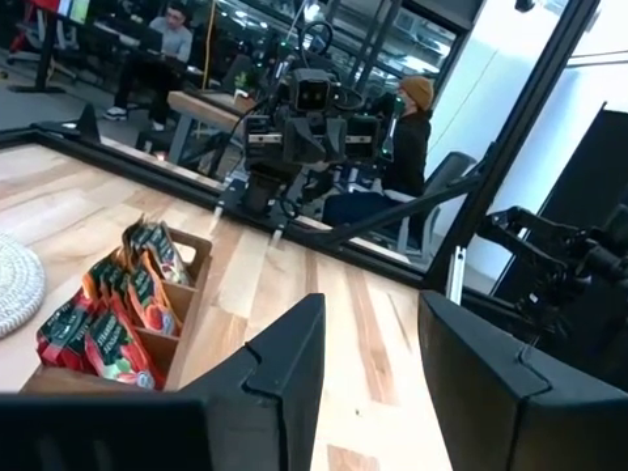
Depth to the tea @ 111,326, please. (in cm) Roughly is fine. 27
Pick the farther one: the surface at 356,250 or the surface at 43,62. surface at 43,62
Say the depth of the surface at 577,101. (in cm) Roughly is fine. 337
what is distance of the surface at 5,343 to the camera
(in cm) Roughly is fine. 31
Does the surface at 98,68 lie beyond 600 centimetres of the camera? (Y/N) N
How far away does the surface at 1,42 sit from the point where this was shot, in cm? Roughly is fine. 360
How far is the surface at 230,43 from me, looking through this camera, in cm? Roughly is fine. 340
